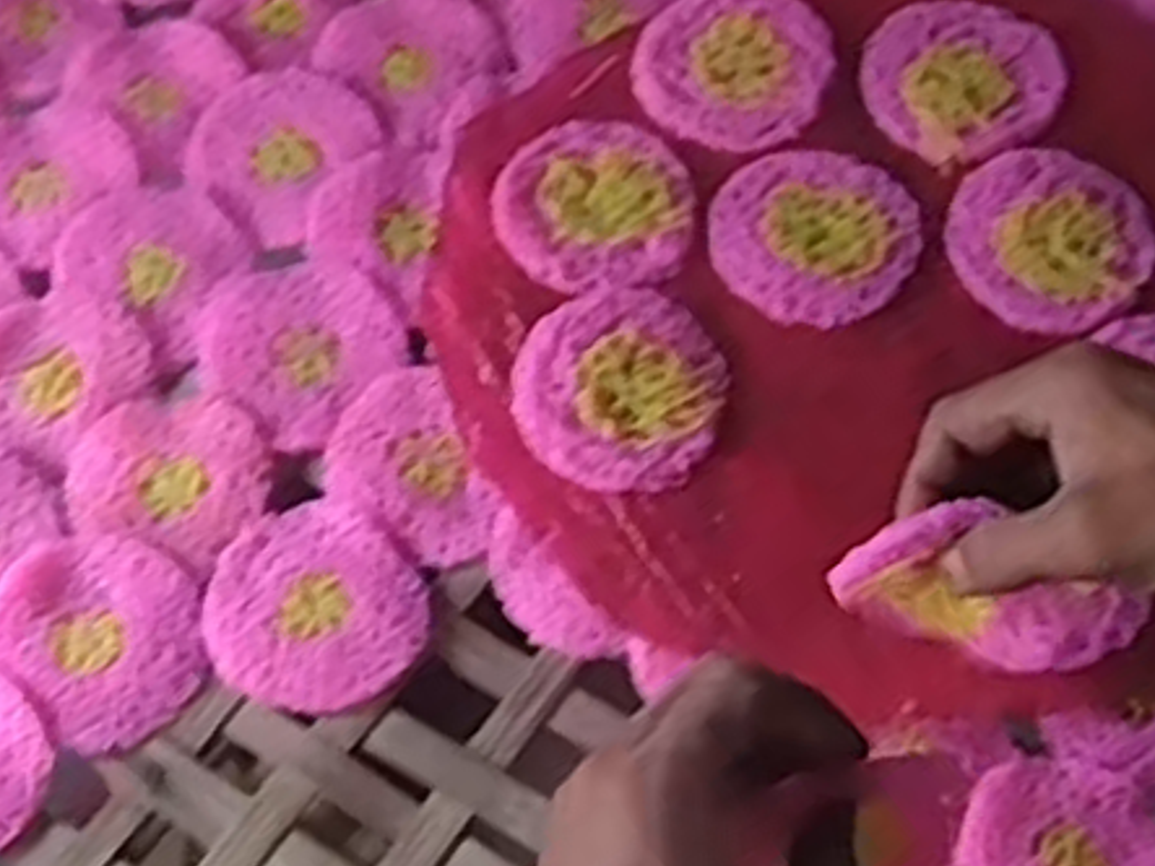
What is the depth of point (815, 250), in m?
0.617
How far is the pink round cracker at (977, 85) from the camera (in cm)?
64.6
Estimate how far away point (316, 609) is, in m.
0.565
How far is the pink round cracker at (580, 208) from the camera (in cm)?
62.1
